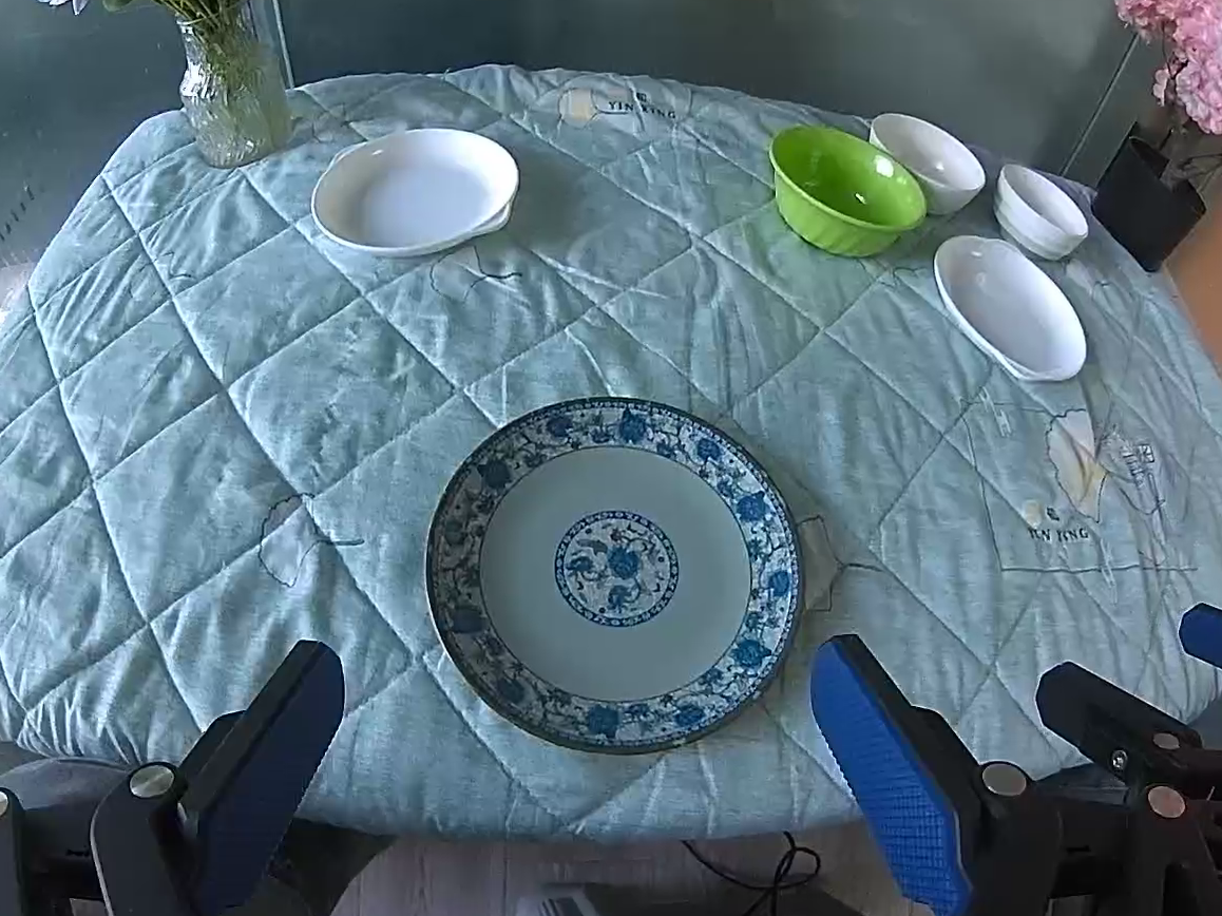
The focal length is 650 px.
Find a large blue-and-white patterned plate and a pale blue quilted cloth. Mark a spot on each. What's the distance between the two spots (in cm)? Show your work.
Large blue-and-white patterned plate: pixel (610, 552), depth: about 31.4 cm
Pale blue quilted cloth: pixel (211, 433), depth: about 33.3 cm
Offset in the image plane: about 23.4 cm
Depth offset = 33.3 - 31.4 = 1.9 cm
Total distance = sqrt(offset in the image plane^2 + depth offset^2) = sqrt(23.4^2 + 1.9^2) = 23.5 cm
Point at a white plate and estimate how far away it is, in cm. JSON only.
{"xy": [427, 190], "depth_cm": 44.3}
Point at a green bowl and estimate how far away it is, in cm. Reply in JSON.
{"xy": [844, 195], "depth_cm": 45.4}
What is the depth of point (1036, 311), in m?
0.431
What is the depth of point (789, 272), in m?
0.424
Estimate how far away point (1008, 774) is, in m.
0.068
